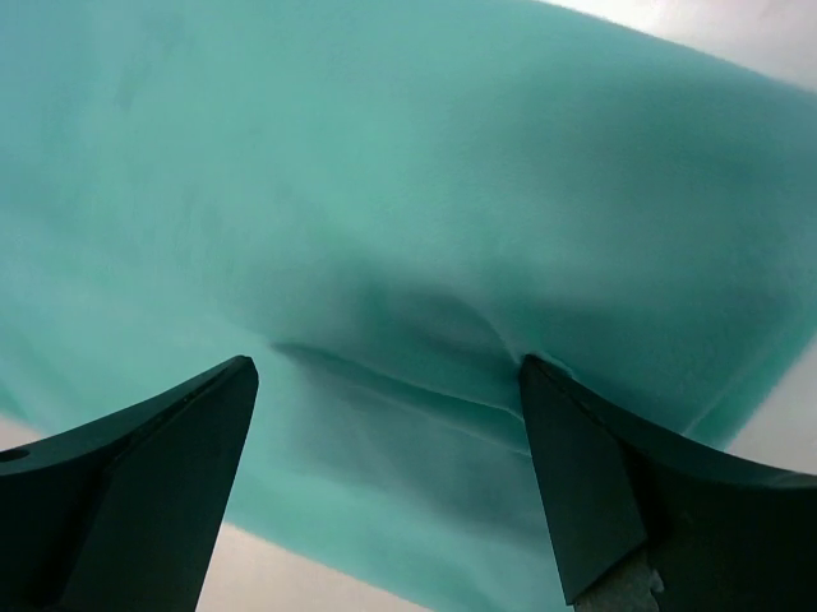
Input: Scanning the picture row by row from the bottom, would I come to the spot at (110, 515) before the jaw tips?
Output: yes
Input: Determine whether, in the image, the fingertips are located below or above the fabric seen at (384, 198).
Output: below
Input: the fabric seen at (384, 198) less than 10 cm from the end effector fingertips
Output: yes
